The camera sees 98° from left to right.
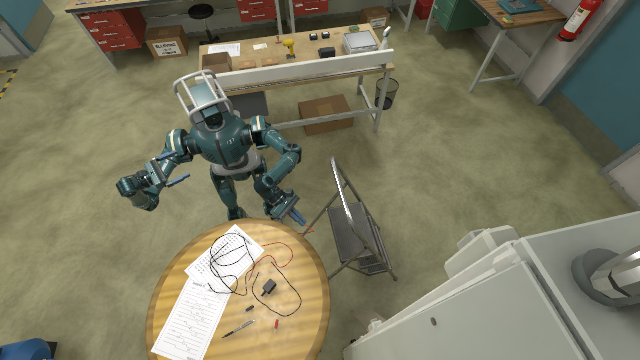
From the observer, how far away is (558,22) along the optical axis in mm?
2898

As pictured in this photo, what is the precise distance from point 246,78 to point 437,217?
2.073 m

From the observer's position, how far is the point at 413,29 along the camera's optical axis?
4.320 m

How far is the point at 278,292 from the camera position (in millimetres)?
1199

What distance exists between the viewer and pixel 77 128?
3.285 metres

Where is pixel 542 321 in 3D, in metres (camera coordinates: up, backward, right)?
(-0.076, -0.151, 0.120)

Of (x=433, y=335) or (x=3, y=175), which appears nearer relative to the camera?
(x=433, y=335)

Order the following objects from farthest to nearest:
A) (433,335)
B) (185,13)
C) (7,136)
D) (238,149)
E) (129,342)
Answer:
1. (185,13)
2. (7,136)
3. (129,342)
4. (238,149)
5. (433,335)

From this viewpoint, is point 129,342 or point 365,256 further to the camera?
point 129,342

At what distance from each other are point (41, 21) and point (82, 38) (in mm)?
739

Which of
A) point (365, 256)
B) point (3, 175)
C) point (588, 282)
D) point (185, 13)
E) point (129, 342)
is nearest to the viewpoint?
point (588, 282)

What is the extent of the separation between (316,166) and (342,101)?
87.6 centimetres

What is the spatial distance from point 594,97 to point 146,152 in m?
4.712

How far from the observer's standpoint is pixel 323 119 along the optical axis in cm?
283.0

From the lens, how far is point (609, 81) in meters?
2.659

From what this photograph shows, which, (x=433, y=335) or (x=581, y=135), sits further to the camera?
(x=581, y=135)

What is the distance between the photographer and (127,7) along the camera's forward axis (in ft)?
10.674

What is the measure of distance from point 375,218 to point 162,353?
75.22 inches

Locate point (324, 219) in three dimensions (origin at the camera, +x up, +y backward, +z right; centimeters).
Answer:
(-36.8, -259.6, 4.2)

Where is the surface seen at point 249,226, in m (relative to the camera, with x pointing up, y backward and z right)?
(-0.228, -1.368, -0.346)

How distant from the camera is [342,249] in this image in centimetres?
172.4

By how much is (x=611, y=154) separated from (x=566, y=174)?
1.432ft

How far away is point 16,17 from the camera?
3.928m
